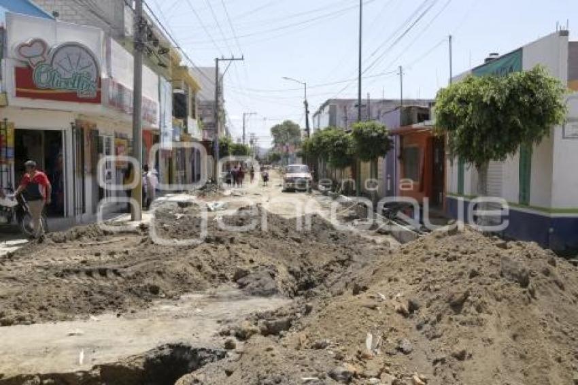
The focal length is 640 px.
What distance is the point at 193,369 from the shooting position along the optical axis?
620cm

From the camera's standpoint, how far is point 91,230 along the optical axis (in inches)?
546

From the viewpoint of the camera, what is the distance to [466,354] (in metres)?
5.34

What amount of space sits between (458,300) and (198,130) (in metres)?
40.7

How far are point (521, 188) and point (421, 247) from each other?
6.64 m

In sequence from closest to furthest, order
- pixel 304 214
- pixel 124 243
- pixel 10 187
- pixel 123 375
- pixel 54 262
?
1. pixel 123 375
2. pixel 54 262
3. pixel 124 243
4. pixel 10 187
5. pixel 304 214

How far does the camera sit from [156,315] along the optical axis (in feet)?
26.2

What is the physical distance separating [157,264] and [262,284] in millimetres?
1828

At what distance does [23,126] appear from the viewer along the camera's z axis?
53.3 feet

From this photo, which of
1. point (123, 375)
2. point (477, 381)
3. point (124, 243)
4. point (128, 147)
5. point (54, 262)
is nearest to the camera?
point (477, 381)

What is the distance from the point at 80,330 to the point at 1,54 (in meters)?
10.3

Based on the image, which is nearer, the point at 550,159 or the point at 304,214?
the point at 550,159

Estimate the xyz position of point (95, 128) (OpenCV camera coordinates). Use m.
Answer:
(-5.85, -1.94, 19.20)

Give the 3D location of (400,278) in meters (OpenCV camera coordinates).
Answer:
(1.32, 1.01, 7.48)

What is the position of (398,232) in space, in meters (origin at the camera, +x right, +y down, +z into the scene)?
(2.69, 0.99, 15.57)

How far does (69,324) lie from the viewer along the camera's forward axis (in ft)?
24.5

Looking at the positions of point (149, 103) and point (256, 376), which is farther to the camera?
point (149, 103)

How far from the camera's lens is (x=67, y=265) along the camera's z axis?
10297mm

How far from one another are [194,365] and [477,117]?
8038 mm

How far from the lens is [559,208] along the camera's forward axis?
13.0m

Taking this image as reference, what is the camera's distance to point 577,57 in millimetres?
14320

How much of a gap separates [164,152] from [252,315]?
25.4m

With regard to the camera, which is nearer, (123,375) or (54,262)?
(123,375)
